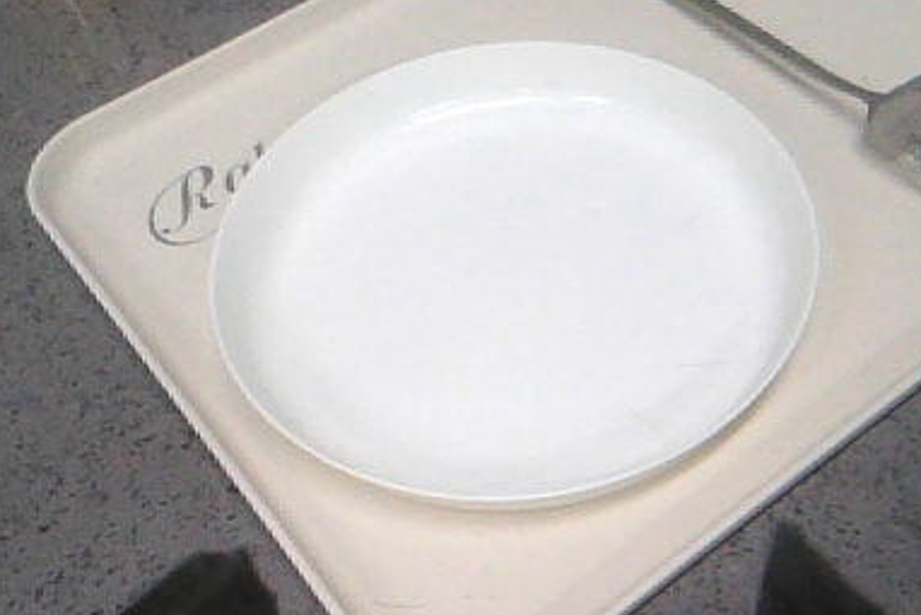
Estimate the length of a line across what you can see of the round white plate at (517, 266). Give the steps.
True size ≈ 18.3 cm
Edge pixels: (213, 274), (816, 274)
Size in pixels = 816 - 213 = 603 px
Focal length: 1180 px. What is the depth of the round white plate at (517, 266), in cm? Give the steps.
Distance = focal length * true size / size in pixels = 1180 * 18.3 / 603 = 35.8 cm
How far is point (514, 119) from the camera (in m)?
0.417
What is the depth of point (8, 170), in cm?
43.2
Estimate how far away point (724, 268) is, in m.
0.369
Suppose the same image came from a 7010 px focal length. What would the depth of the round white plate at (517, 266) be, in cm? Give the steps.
Distance = focal length * true size / size in pixels = 7010 * 18.3 / 603 = 212.7 cm
